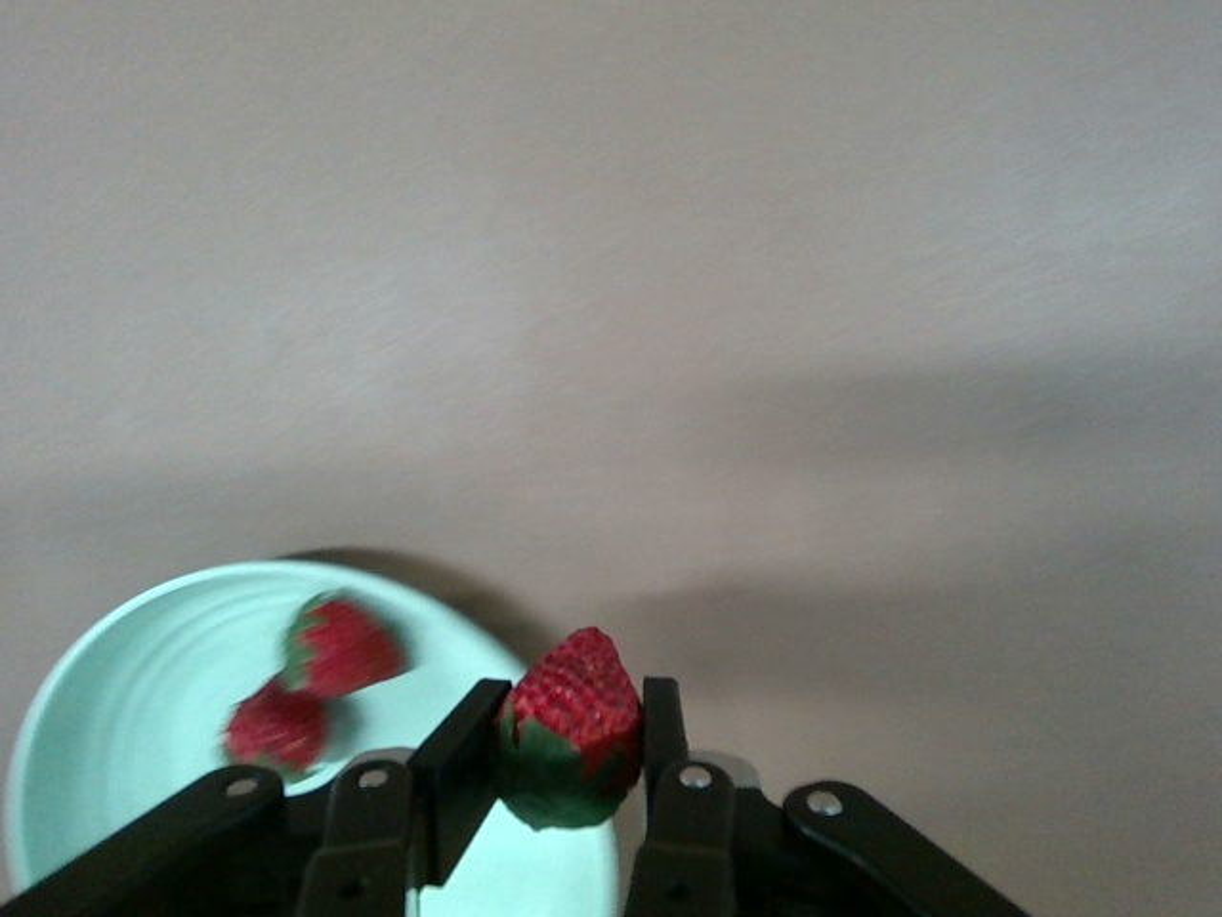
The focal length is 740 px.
Query: Locate the strawberry at pixel (569,717) first; is the mint-green plate at pixel (125,721) on its left or right side in the image?
a. right
b. left
Result: b
Query: From where the camera sits, is the mint-green plate at pixel (125,721) closer or farther than the strawberry at pixel (569,717)?
a. closer
b. farther
Result: b
Query: Is the strawberry at pixel (569,717) too wide to fit between gripper fingers opened all the way to 1.5 centimetres?
a. No
b. Yes
Result: b
